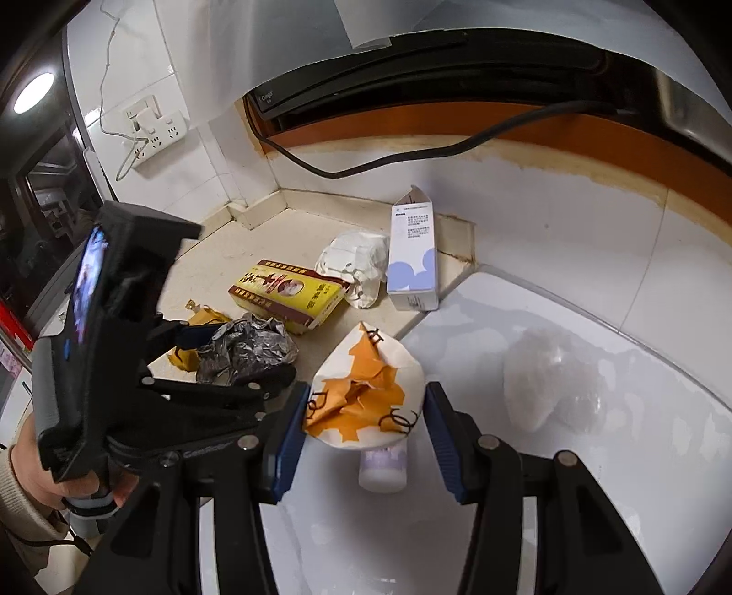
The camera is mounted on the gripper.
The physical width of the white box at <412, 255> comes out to thirty-four millimetres.
